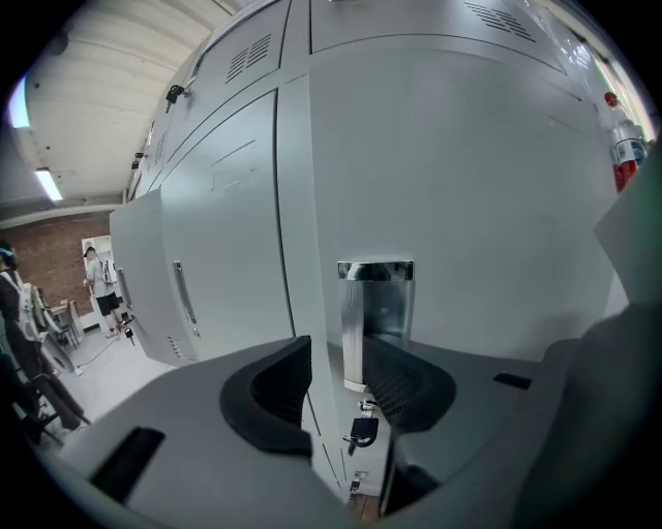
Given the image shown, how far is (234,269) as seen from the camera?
0.13 metres

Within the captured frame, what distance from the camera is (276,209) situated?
0.348 feet

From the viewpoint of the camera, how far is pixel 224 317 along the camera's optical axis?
0.16 metres

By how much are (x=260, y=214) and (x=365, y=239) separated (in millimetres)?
82

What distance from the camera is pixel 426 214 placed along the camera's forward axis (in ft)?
0.25

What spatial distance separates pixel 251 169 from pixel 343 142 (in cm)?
7.7

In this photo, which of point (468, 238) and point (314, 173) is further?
point (314, 173)

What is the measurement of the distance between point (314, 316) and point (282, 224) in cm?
7.1

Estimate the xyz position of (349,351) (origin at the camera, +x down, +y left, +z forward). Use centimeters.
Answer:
(6.6, -1.2, 10.5)

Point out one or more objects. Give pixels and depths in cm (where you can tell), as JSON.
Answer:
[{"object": "shut door", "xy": [486, 208]}, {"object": "recessed handle", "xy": [374, 311], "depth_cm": 9.9}, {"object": "key", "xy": [362, 433]}]

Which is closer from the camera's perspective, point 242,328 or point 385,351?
point 385,351

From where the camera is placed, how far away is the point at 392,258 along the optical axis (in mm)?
99

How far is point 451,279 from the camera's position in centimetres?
7.8

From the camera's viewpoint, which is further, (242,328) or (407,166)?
(242,328)

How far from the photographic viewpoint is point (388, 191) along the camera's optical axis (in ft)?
0.26

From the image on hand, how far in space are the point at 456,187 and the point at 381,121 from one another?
5.8 cm

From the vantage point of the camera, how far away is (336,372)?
11.6cm

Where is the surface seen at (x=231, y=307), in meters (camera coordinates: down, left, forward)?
(0.050, 0.111, 0.149)
